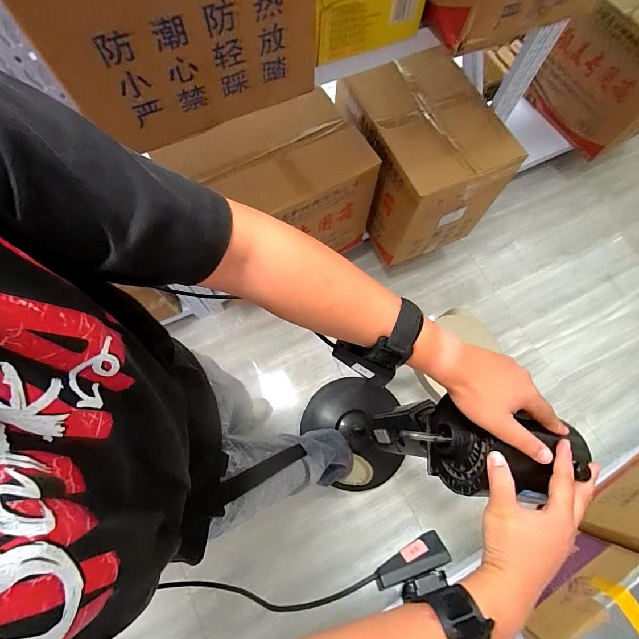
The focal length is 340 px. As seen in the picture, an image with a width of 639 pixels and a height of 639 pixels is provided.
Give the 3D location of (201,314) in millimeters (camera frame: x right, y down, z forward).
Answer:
(-487, -17, 1437)

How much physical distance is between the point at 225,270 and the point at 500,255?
1711 mm

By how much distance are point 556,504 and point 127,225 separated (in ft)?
1.40

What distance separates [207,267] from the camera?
10.08 inches

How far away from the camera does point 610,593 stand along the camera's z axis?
2.615ft

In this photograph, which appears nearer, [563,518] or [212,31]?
[563,518]

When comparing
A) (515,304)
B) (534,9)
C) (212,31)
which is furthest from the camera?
(515,304)

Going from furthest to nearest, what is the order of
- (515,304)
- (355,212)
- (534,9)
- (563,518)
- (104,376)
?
(515,304) → (355,212) → (534,9) → (563,518) → (104,376)

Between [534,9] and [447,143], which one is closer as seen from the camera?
[534,9]

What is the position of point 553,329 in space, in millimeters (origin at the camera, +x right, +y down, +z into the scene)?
(1044, 47, 1499)

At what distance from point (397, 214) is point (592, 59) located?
4.315 ft

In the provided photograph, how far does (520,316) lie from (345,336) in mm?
1465

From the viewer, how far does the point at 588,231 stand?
1691 mm

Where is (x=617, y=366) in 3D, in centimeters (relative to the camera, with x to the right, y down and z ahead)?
(132.4, 21.2, 148.9)

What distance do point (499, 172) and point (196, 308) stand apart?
1171 mm

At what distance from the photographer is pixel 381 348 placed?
31.5 centimetres

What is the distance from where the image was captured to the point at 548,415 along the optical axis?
34.9cm

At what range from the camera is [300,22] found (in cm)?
54.2

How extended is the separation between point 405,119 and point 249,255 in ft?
3.67

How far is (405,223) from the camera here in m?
1.19

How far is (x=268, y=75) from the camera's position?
59.3 centimetres

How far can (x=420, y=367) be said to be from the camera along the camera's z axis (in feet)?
1.08
